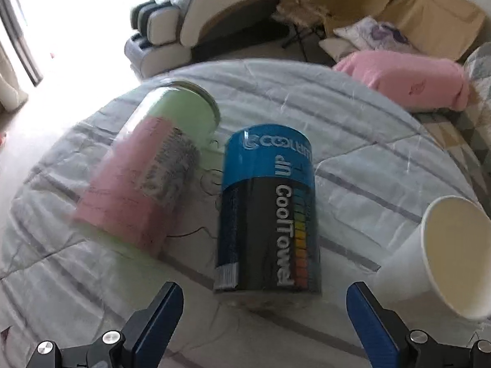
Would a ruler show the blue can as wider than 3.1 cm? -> yes
